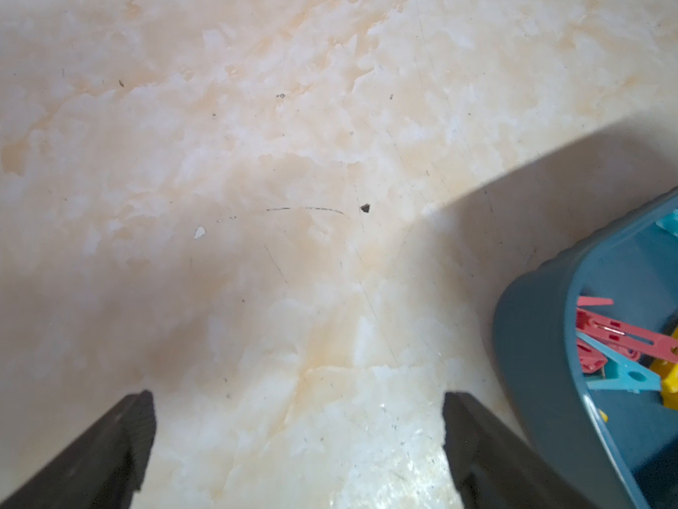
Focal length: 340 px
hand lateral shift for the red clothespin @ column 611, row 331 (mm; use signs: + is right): +187
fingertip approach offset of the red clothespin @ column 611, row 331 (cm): 8
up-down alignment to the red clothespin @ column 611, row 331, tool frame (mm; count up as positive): -54
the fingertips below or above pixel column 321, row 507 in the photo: above
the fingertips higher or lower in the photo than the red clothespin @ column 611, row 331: lower
